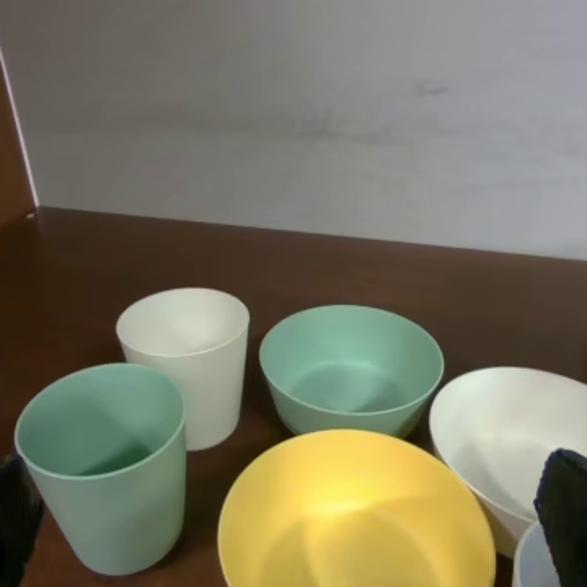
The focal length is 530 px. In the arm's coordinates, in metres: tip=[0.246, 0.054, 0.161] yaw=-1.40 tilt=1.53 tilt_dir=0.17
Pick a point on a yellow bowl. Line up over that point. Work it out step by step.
Yellow bowl: pixel (348, 514)
Where the gripper would land: below the image
Gap right in the image ≈ 0.030 m
Gap up in the image ≈ 0.128 m
Image right, in the arm's axes = (cos(yaw), sin(yaw)) = (cos(-1.40), sin(-1.40)) = (0.170, -0.985)
Image up, in the arm's axes = (-sin(yaw), cos(yaw)) = (0.985, 0.170)
Move = gap right × image right + gap up × image up = 0.030 × (0.170, -0.985) + 0.128 × (0.985, 0.170) = (0.131, -0.008) m
New position = tip + move = (0.246, 0.054) + (0.131, -0.008) = (0.377, 0.046) m
Distance to move = √(0.131² + (-0.008)²) = 0.131 m
Lined up before the move (within 0.02 m)? 0.131 ≥ 0.02, so no
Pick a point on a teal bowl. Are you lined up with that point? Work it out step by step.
Teal bowl: pixel (351, 361)
Where the gripper would land: below the image
Gap right in the image ≈ 0.045 m
Gap up in the image ≈ 0.268 m
Image right, in the arm's axes = (cos(yaw), sin(yaw)) = (cos(-1.40), sin(-1.40)) = (0.170, -0.985)
Image up, in the arm's axes = (-sin(yaw), cos(yaw)) = (0.985, 0.170)
Move = gap right × image right + gap up × image up = 0.045 × (0.170, -0.985) + 0.268 × (0.985, 0.170) = (0.272, 0.001) m
New position = tip + move = (0.246, 0.054) + (0.272, 0.001) = (0.518, 0.055) m
Distance to move = √(0.272² + 0.001²) = 0.272 m
Lined up (within 0.02 m)? 0.272 ≥ 0.02, so no
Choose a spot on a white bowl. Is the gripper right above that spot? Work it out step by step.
White bowl: pixel (511, 413)
Where the gripper would land: below the image
Gap right in the image ≈ 0.141 m
Gap up in the image ≈ 0.195 m
Image right, in the arm's axes = (cos(yaw), sin(yaw)) = (cos(-1.40), sin(-1.40)) = (0.170, -0.985)
Image up, in the arm's axes = (-sin(yaw), cos(yaw)) = (0.985, 0.170)
Move = gap right × image right + gap up × image up = 0.141 × (0.170, -0.985) + 0.195 × (0.985, 0.170) = (0.216, -0.106) m
New position = tip + move = (0.246, 0.054) + (0.216, -0.106) = (0.462, -0.052) m
Distance to move = √(0.216² + (-0.106)²) = 0.241 m
Lined up (within 0.02 m)? 0.241 ≥ 0.02, so no
